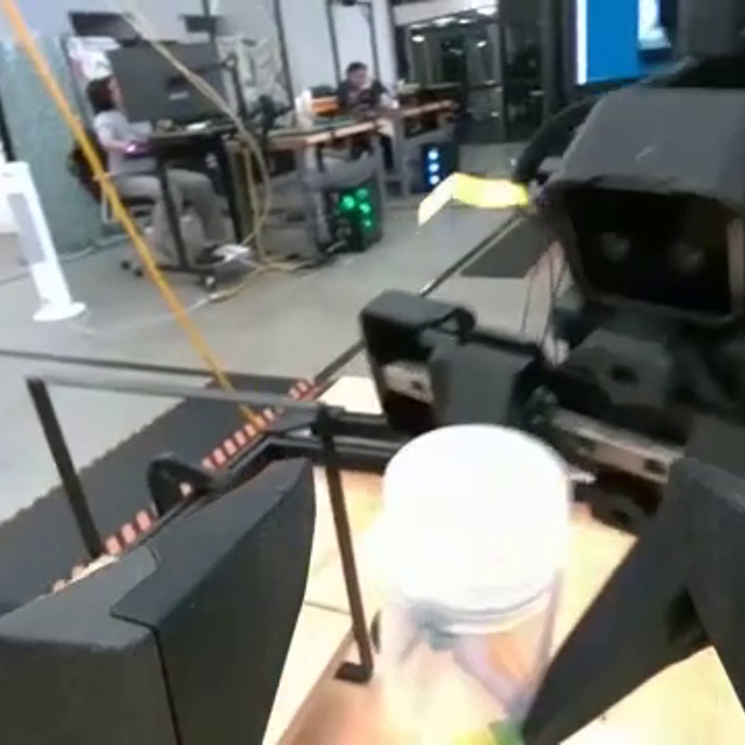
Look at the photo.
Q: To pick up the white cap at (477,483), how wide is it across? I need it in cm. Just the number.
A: 3.1
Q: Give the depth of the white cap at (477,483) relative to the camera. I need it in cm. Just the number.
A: 11.3
